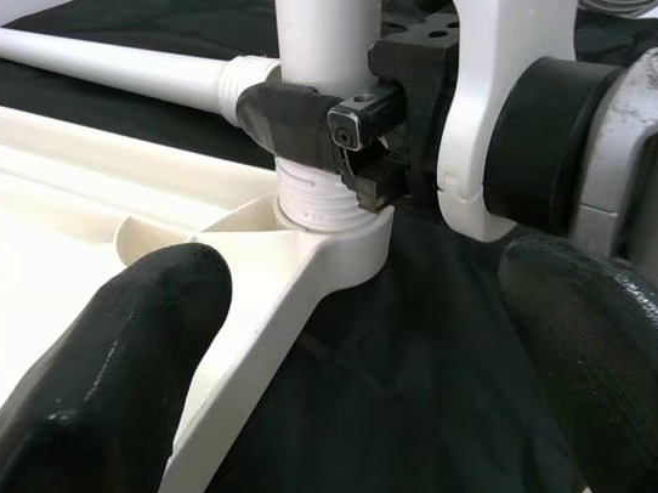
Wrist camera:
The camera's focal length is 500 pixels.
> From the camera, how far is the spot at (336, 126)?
14.0 centimeters
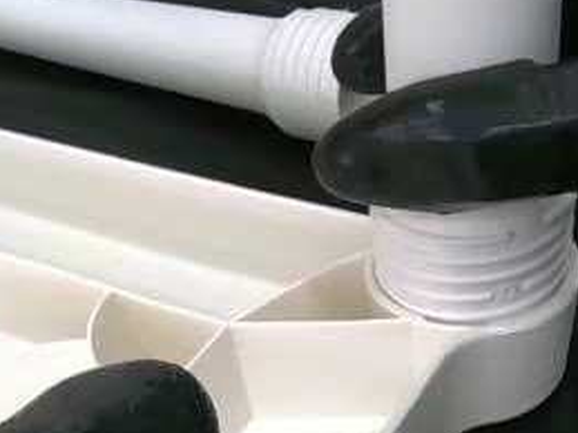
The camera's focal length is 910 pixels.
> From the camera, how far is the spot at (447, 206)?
16.8 centimeters
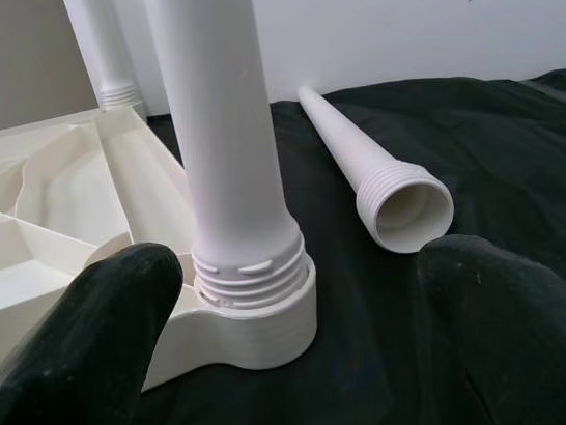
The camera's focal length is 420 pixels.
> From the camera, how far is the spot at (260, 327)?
18.0 centimeters
